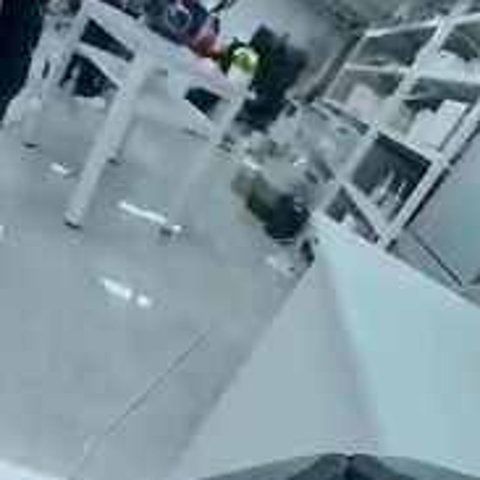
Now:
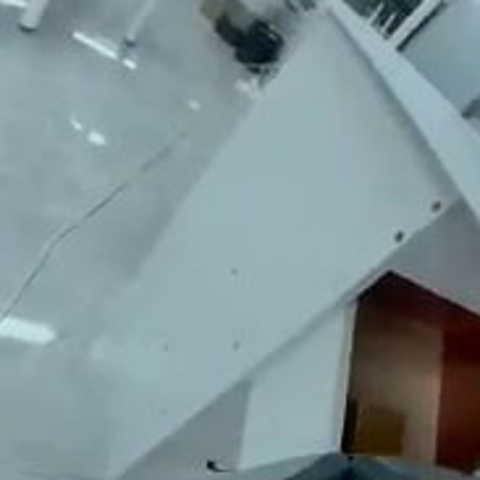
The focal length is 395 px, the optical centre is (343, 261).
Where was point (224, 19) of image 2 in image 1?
[253, 196]
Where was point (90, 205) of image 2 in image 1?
[129, 402]
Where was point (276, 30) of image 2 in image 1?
[301, 202]
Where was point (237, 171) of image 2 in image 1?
[254, 402]
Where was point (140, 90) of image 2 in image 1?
[176, 278]
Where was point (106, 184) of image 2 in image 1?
[144, 379]
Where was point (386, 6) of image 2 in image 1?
[397, 173]
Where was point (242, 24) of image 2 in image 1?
[269, 200]
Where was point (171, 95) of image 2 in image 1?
[206, 280]
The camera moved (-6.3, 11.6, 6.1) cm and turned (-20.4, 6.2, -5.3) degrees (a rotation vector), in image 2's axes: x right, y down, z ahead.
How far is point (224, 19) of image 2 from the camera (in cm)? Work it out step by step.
Same point in image 1: (253, 196)
Lens distortion: too large to triangulate
Estimated depth ≈ 229.8 cm
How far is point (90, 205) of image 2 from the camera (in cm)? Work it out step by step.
Same point in image 1: (129, 402)
Lens distortion: too large to triangulate
Estimated depth ≈ 90.0 cm
